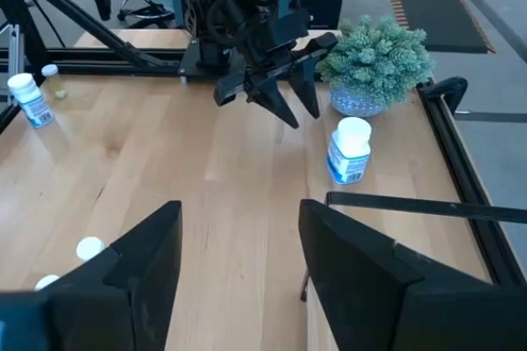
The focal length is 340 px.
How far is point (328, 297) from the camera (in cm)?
9.4
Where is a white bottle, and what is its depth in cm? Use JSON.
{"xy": [349, 143], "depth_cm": 42.5}
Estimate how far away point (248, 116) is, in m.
0.57
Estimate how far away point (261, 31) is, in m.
0.42
